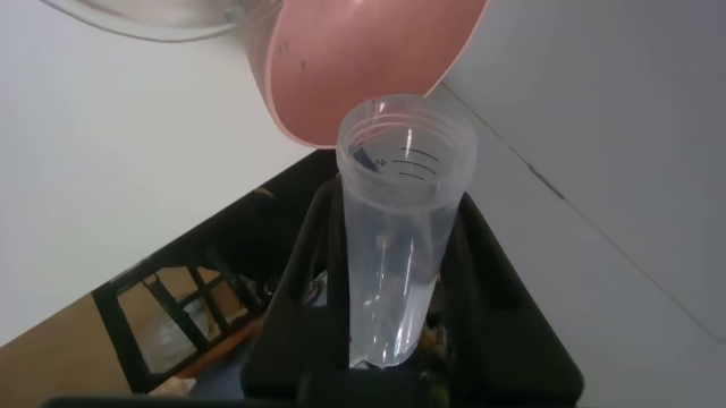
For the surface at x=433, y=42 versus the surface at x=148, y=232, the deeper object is the surface at x=148, y=232.
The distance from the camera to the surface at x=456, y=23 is 9 in.
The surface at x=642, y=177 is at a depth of 11 in.
